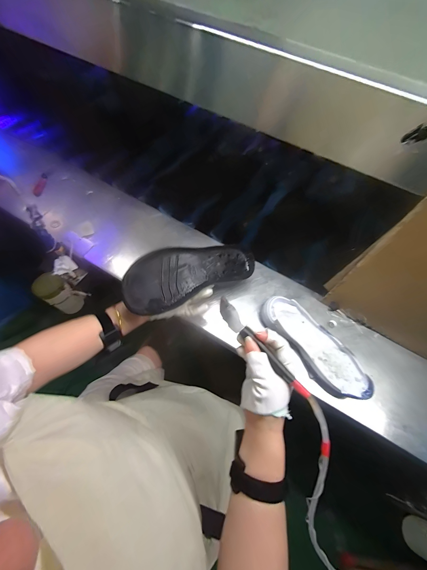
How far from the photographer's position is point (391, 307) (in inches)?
22.69

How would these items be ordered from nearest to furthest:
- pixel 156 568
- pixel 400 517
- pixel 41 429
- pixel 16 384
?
1. pixel 156 568
2. pixel 41 429
3. pixel 16 384
4. pixel 400 517

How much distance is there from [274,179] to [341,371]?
26.08 inches

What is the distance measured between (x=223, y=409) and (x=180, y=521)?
13.94 inches

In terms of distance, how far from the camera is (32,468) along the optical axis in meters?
0.186

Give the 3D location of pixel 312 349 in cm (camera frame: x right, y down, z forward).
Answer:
(22.5, 14.7, 54.2)

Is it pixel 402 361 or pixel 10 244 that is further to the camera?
pixel 10 244

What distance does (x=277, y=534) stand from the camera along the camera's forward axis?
26.6cm

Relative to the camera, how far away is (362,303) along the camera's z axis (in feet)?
1.973

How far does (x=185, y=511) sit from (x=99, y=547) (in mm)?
108

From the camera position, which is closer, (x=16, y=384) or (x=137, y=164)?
(x=16, y=384)

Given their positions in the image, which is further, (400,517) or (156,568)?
(400,517)

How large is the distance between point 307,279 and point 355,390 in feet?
0.982

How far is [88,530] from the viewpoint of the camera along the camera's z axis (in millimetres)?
173

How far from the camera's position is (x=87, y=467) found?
0.666 feet

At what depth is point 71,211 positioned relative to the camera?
0.718 meters

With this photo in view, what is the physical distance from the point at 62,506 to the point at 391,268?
2.401 ft

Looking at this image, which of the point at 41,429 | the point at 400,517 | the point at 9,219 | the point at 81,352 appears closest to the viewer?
the point at 41,429

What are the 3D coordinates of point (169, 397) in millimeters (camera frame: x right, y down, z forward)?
(-101, 256, 543)

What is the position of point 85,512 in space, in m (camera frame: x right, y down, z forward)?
(-0.097, 0.171, 0.179)

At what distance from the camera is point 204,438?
48.4 cm

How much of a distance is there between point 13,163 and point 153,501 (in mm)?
1005

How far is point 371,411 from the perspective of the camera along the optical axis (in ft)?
1.663
